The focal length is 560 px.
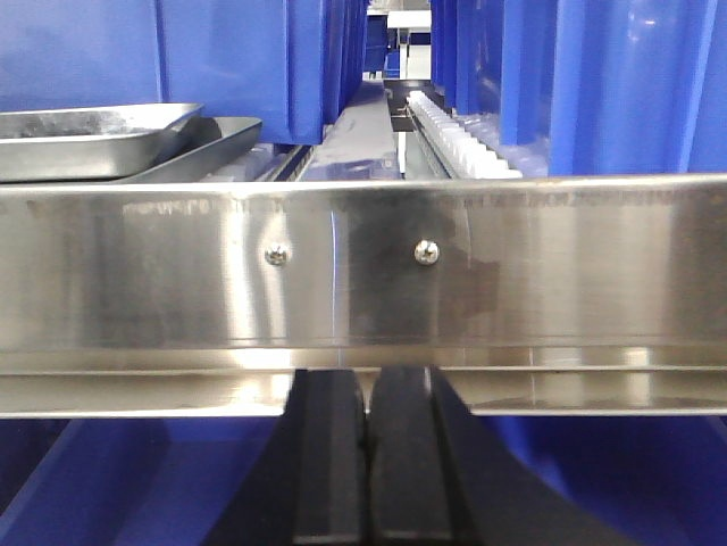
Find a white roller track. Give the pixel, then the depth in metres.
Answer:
(454, 141), 0.465 metres

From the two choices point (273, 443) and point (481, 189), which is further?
point (481, 189)

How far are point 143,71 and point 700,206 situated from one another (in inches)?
15.54

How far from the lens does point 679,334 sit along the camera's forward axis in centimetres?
21.6

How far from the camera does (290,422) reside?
0.303 ft

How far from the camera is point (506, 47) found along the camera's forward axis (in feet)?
0.985

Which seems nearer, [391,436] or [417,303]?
[391,436]

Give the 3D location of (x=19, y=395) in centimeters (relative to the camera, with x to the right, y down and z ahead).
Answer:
(-14.9, 6.2, 24.6)

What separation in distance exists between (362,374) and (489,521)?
5.66 inches

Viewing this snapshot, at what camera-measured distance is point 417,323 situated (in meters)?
0.218

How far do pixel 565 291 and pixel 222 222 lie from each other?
0.131 metres

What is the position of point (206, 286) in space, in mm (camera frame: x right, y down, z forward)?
(-60, 12, 216)

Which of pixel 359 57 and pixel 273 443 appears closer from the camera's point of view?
pixel 273 443

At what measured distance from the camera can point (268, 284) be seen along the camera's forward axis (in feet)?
0.705

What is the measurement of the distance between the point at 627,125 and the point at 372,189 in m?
0.117

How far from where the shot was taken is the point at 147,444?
0.901 metres

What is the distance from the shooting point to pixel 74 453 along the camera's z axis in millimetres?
718

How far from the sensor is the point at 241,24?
42.0 cm
